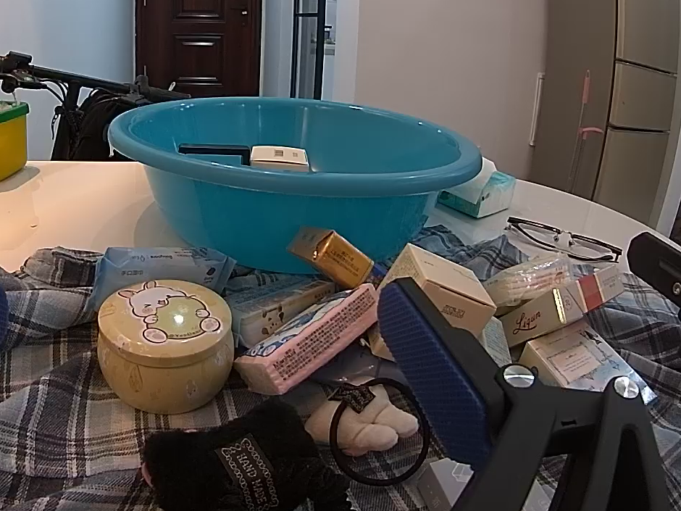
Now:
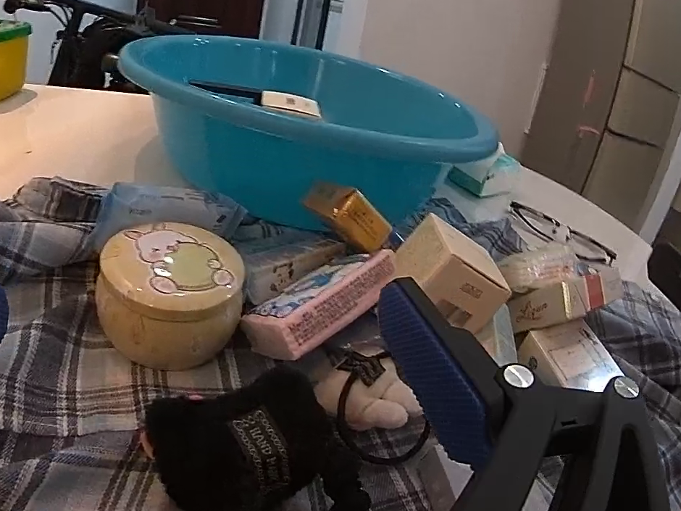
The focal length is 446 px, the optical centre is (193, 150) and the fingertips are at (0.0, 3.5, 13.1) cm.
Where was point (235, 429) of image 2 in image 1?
[223, 455]
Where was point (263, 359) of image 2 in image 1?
[258, 396]
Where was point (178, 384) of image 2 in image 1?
[179, 425]
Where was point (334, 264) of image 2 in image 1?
[321, 303]
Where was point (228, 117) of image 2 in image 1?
[211, 178]
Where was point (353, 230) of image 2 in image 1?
[335, 269]
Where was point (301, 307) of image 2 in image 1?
[284, 345]
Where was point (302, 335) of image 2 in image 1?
[286, 371]
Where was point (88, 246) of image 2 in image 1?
[90, 308]
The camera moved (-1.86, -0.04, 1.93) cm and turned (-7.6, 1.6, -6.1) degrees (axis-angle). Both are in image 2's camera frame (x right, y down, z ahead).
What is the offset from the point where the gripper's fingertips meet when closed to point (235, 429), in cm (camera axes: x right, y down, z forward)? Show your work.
In image 1: (223, 455)
Lens distortion: too large to triangulate
Estimated depth ~ 13.2 cm
Right of the camera ~ 1.5 cm
Down from the camera ~ 9.7 cm
From the fingertips = (right, down, depth) - fingertips = (1.5, 9.7, 13.2) - (0.0, 3.5, 13.1) = (1.5, 6.2, 0.1) cm
Between the fingers? no
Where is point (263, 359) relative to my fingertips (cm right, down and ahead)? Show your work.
In image 1: (258, 396)
Lens distortion: noticeable, but triangulation still works here
Without the rotation = (258, 396) rotated by (7.6, -1.6, 6.1) degrees = (220, 328)
Parallax in x = 220 - 263 = -43 px
Pixels from centre = 220 - 193 = 27 px
Depth = (focal length * move right - pixels from centre * move ahead) / parallax = (446 * (-1.86) - 27 * 1.93) / (-43) = (-829.56 - 52.11) / (-43) = -881.67 / (-43) = 20.5 cm
Right of the camera ~ 3.5 cm
Down from the camera ~ 10.5 cm
From the fingertips = (right, down, depth) - fingertips = (3.5, 10.5, 20.5) - (0.0, 3.5, 13.1) = (3.5, 7.0, 7.4) cm
Between the fingers? no
